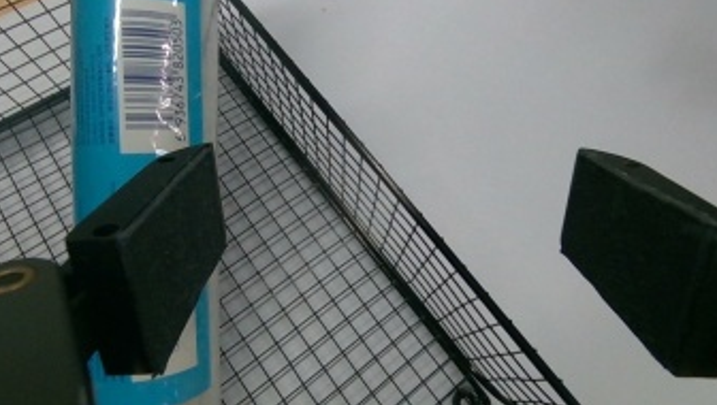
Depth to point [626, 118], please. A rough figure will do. approximately 13 inches
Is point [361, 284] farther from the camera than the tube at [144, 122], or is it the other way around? point [361, 284]
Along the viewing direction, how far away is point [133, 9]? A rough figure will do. approximately 7 inches
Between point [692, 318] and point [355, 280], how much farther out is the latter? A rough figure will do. approximately 8 inches
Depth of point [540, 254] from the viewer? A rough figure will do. approximately 11 inches
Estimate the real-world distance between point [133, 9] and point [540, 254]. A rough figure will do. approximately 10 inches
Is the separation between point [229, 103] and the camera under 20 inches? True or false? true
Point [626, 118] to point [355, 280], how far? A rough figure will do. approximately 9 inches
